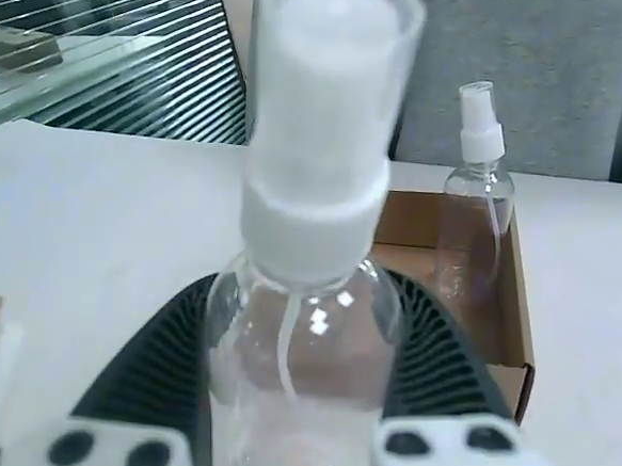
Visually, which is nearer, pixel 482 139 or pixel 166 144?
pixel 482 139

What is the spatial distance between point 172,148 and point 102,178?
0.115 meters

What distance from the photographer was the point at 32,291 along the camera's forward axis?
0.433 m

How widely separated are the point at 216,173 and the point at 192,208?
0.092 meters

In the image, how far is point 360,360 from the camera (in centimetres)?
10.2

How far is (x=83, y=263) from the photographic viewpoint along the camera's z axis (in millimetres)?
467

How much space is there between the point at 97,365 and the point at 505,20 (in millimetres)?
413

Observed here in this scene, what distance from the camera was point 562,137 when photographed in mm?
402

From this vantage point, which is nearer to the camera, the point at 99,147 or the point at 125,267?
the point at 125,267

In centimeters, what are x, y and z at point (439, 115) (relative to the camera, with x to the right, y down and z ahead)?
(11.7, -10.7, 43.8)

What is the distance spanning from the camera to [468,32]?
399 mm

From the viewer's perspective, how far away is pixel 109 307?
0.406m

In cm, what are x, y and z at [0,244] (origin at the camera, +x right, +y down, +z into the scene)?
(-32.6, 1.2, 50.8)

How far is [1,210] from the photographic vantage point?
0.577 m

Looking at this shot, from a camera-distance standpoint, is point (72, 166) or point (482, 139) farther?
point (72, 166)

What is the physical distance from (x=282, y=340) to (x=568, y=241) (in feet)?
1.340

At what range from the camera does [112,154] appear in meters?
0.713

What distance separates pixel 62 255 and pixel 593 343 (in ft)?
1.545

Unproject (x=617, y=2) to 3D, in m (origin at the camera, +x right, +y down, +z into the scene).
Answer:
(0.236, -0.178, 0.367)

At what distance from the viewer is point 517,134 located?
16.35 inches

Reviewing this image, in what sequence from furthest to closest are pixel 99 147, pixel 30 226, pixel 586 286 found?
pixel 99 147, pixel 30 226, pixel 586 286

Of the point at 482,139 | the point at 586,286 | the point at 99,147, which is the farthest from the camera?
the point at 99,147
